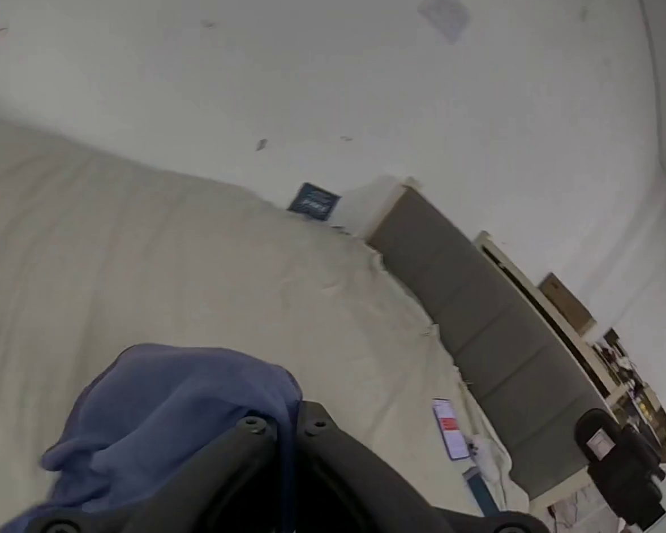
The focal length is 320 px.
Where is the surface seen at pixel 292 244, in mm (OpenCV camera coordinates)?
(-119, -64, 935)

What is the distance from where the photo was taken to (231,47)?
30.16 inches

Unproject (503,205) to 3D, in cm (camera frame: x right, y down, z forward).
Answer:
(101.5, -35.4, 171.8)

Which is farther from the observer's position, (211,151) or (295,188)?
(295,188)

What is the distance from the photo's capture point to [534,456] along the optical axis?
60.8cm

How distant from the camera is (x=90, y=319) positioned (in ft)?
1.219

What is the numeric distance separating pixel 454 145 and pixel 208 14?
3.620 feet

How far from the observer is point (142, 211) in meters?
0.633

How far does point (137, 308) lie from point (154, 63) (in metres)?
0.731

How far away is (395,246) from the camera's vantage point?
120.3 cm

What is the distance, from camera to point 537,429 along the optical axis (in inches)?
24.94

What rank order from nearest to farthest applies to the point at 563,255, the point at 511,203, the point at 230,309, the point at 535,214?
1. the point at 230,309
2. the point at 511,203
3. the point at 535,214
4. the point at 563,255

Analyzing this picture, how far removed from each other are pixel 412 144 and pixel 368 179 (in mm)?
236

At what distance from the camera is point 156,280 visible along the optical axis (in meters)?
0.516

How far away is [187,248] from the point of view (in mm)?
637

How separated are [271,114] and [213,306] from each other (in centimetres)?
69.7

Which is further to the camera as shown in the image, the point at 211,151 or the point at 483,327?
the point at 211,151

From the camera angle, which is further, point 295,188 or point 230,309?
point 295,188

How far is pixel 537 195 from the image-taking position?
71.01 inches

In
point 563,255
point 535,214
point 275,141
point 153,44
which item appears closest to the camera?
point 153,44

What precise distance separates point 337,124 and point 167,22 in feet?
2.161

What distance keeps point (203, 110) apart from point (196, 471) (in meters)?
1.023

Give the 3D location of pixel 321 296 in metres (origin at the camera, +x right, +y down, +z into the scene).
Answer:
(-0.029, 0.076, 0.799)
